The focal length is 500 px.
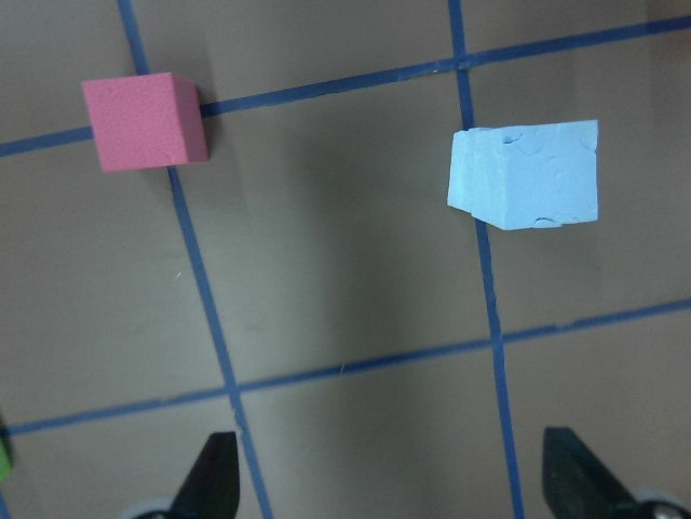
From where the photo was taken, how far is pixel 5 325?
1.615 feet

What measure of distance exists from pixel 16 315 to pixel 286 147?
1.025 ft

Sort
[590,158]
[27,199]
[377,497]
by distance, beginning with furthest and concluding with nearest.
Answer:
[377,497] > [27,199] > [590,158]

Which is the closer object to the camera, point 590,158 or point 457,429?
point 590,158

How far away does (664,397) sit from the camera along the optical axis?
54.1 centimetres

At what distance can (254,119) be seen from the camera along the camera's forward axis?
46.1 centimetres

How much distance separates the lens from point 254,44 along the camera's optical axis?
44.7cm

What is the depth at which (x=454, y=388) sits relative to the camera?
1.738 ft

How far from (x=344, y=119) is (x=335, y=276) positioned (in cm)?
14.9

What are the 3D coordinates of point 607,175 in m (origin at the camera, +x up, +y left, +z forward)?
(0.083, -0.251, 0.484)

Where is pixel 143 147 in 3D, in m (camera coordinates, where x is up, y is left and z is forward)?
(0.087, 0.156, 0.381)

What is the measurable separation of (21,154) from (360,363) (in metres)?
0.378

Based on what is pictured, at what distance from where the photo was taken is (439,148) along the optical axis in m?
0.471

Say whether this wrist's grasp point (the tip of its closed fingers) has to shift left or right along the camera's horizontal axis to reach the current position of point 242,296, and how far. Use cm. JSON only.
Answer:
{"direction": "left", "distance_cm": 11.8}

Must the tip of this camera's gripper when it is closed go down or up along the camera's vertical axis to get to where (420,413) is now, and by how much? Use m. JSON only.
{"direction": "down", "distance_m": 0.104}

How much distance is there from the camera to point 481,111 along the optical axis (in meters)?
0.465

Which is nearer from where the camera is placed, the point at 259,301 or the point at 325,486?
the point at 259,301

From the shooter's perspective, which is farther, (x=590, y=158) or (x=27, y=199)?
(x=27, y=199)

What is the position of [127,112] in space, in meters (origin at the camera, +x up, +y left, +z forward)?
(0.111, 0.164, 0.373)

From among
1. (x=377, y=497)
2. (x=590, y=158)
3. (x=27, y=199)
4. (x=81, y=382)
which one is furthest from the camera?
(x=377, y=497)

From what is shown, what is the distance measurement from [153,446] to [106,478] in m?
0.068

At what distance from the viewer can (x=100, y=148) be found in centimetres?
37.9

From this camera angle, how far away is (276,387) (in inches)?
20.52

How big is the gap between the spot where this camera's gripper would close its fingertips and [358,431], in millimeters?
392

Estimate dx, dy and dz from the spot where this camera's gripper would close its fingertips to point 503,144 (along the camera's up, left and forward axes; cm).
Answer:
(13.5, -9.1, 17.2)

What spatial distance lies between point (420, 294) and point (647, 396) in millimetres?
277

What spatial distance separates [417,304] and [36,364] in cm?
39.1
